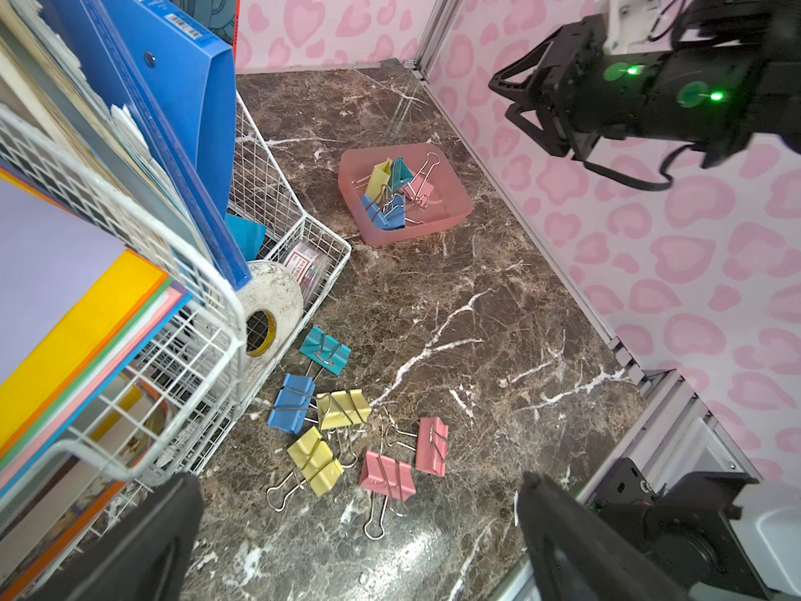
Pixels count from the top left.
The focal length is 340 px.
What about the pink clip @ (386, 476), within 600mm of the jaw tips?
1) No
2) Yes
2) Yes
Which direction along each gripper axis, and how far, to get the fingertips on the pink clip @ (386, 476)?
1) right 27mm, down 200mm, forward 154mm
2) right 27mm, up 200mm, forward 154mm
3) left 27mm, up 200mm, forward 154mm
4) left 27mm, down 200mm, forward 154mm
1) right 27mm, down 200mm, forward 154mm
